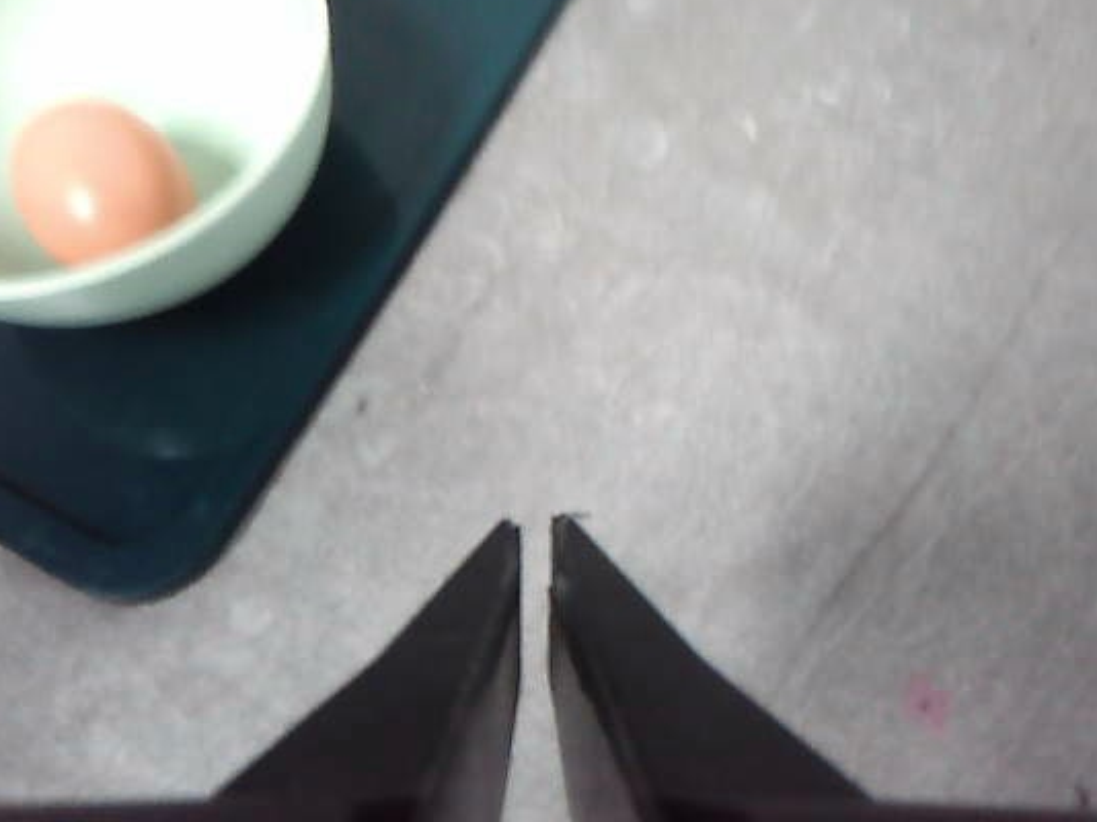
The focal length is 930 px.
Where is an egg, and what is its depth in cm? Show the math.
Position in the image: (101, 177)
Endpoints: (22, 218), (163, 138)
Apparent span = sqrt((163 - 22)^2 + (218 - 138)^2) = 162 px
Actual span: about 4.0 cm
Depth = focal length * actual span / apparent span = 930 * 4.0 / 162 = 23.0 cm
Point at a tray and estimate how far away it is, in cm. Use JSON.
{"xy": [457, 3], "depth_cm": 30.7}
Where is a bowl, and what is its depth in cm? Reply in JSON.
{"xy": [259, 64], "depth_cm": 26.8}
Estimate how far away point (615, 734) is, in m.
0.075
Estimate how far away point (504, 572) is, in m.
0.107
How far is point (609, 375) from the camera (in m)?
0.255
